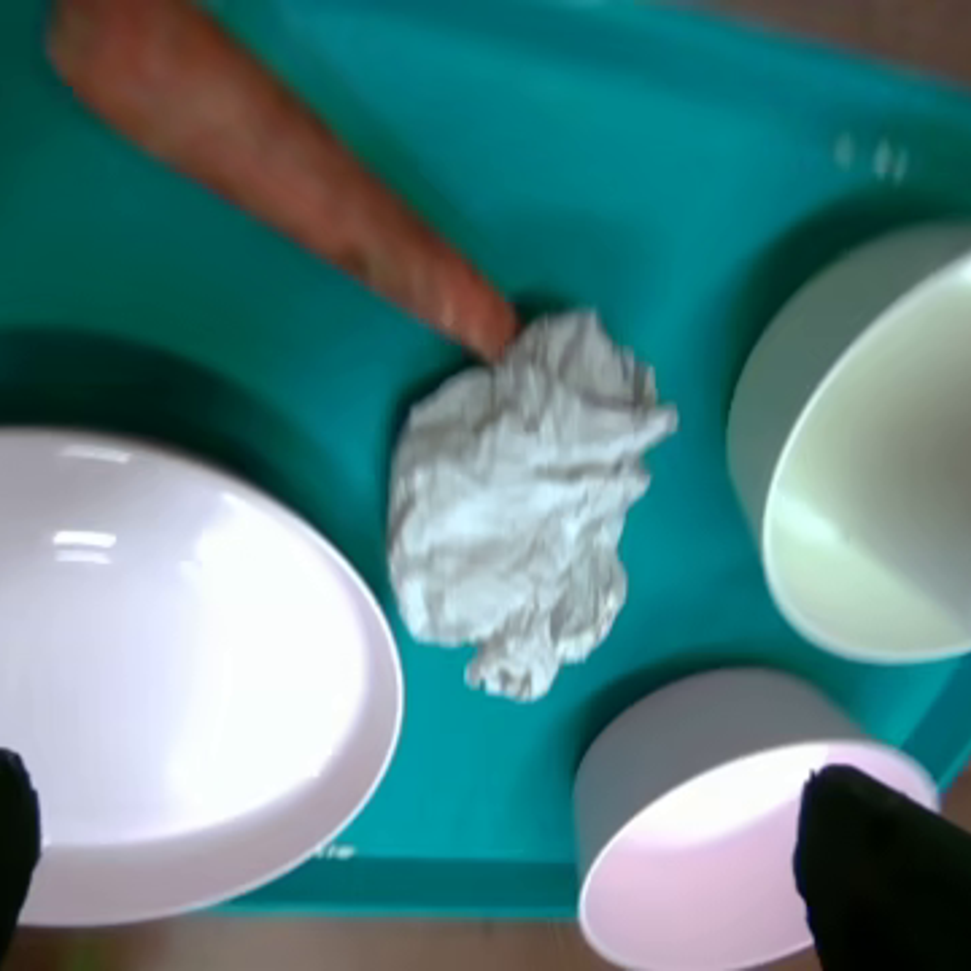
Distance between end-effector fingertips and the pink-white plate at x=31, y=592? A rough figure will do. The straight-line distance between the gripper tips and the pink-white plate at x=31, y=592 is 180 mm.
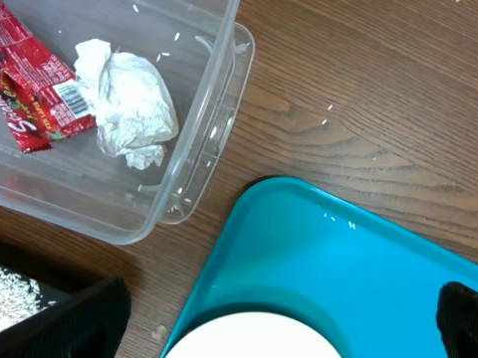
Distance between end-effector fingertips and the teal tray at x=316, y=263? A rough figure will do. The straight-line distance between the gripper tips and the teal tray is 218 mm.
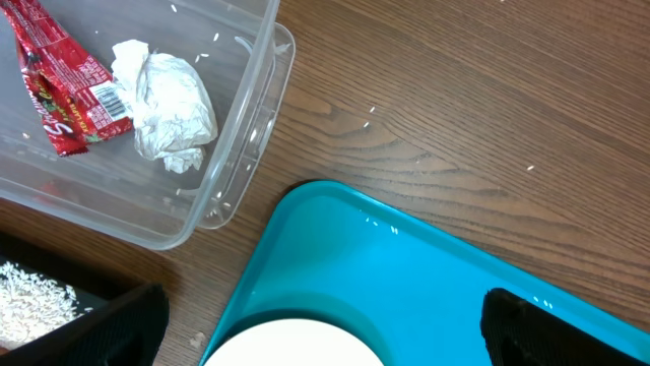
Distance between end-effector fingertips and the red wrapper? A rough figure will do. The straight-line distance between the gripper tips and the red wrapper is 261 mm.
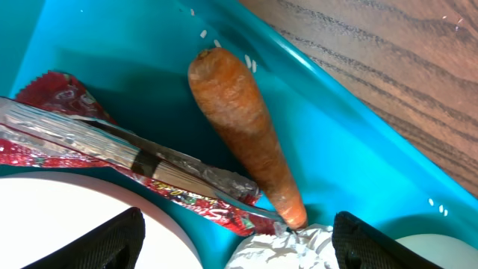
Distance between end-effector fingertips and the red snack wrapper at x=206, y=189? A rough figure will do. The straight-line distance between the gripper tips and the red snack wrapper at x=206, y=189 is 18 mm.
